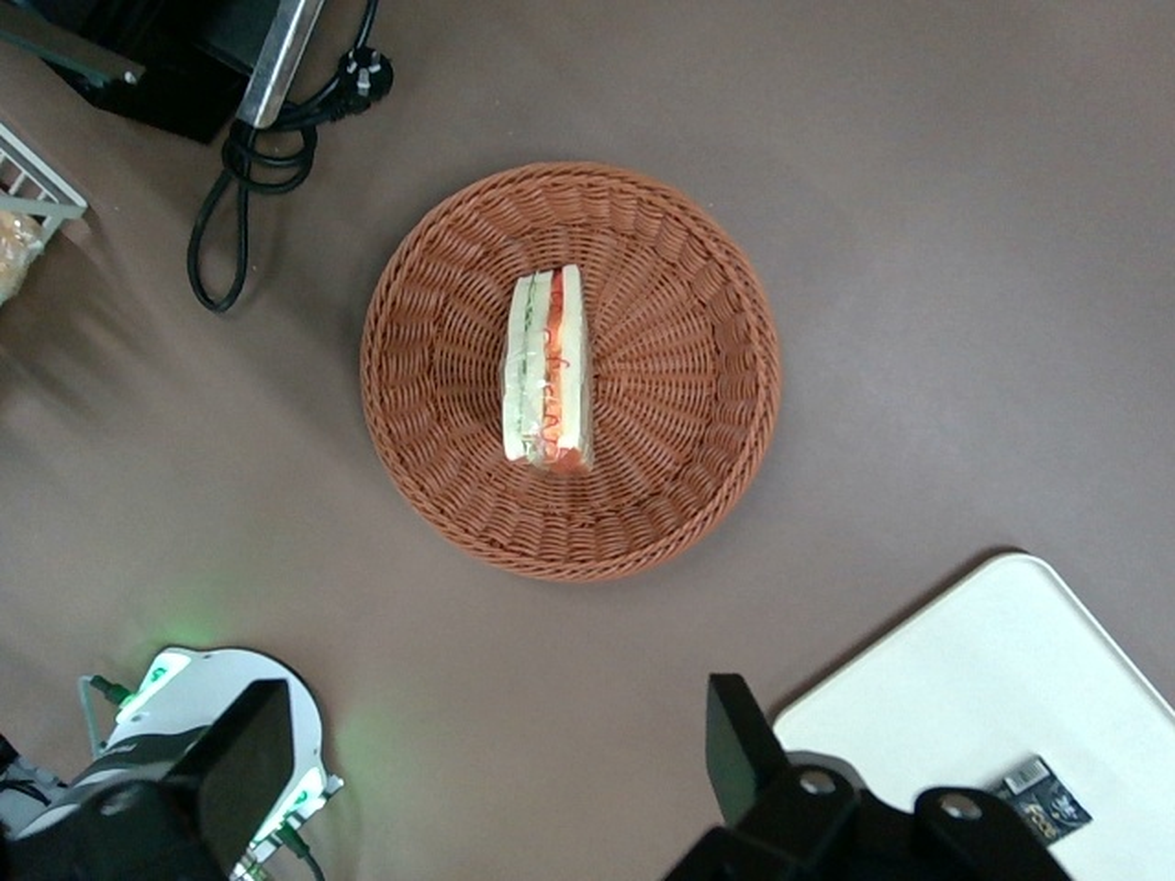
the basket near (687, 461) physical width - 29.2 cm.
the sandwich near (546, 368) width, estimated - 5.6 cm.
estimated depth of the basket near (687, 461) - 54.3 cm.
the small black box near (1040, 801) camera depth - 56.4 cm.
